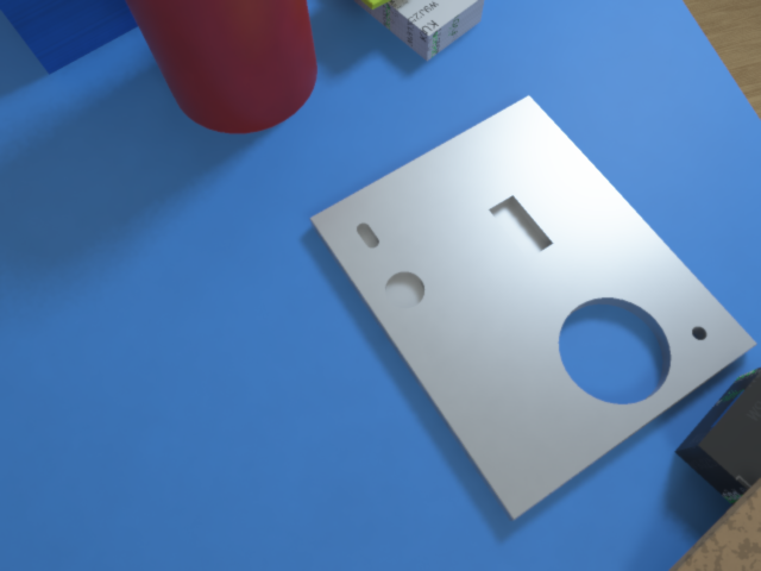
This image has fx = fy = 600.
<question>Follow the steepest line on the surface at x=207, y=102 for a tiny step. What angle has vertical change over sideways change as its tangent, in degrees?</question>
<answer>90</answer>
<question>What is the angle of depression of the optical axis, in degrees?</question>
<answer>68</answer>
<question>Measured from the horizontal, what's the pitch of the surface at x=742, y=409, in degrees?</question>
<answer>0</answer>
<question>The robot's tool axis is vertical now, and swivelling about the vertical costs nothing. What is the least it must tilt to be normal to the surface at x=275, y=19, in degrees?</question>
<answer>90</answer>
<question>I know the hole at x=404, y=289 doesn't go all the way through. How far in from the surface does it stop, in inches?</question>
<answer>0.2</answer>
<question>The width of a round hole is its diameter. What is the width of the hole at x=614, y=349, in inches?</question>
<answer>2.1</answer>
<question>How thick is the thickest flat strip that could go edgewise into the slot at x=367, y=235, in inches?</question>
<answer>0.3</answer>
